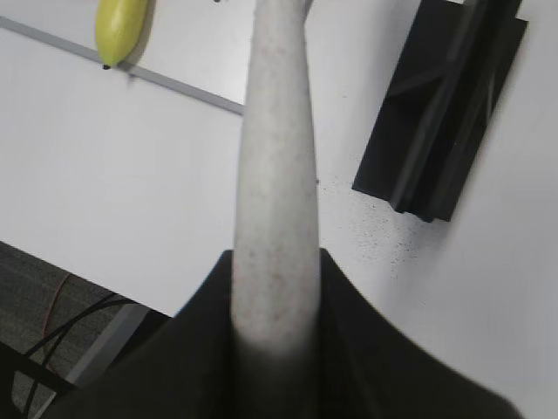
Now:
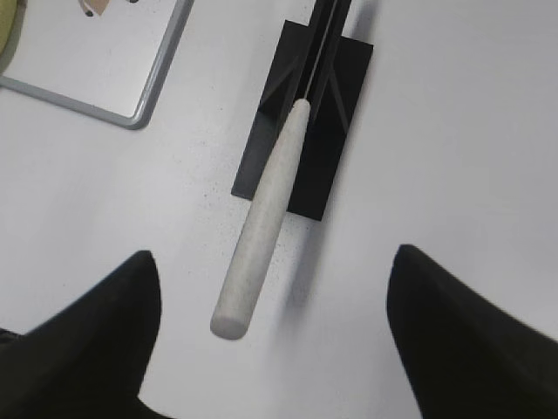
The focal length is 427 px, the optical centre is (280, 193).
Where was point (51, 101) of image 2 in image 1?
[179, 91]
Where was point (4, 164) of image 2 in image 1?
[139, 151]
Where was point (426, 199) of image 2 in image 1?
out of view
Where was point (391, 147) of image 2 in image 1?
[542, 142]
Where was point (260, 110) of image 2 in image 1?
[388, 101]
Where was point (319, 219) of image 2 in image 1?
[447, 218]
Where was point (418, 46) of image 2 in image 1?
out of view
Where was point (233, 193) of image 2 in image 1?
[353, 188]
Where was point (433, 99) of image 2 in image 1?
out of view
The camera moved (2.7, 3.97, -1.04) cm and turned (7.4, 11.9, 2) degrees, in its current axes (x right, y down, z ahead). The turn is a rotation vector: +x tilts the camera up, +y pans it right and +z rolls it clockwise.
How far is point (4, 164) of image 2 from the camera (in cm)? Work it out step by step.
Same point in image 1: (139, 151)
Lens distortion: small
With the camera's turn undone = (139, 151) rotated by (-7.4, -11.9, -2) degrees = (32, 212)
Shift in y = 212 - 164 = 48 px
Pixels from centre = 212 - 193 = 19 px
Depth = (focal length × move down - pixels from centre × move ahead) / shift = (427 × 3.97 - 19 × (-1.04)) / 48 = (1695.19 - (-19.76)) / 48 = 1714.95 / 48 = 35.7 cm
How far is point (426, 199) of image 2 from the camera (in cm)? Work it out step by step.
Same point in image 1: out of view, so can't triangulate
Depth ≈ 35.6 cm
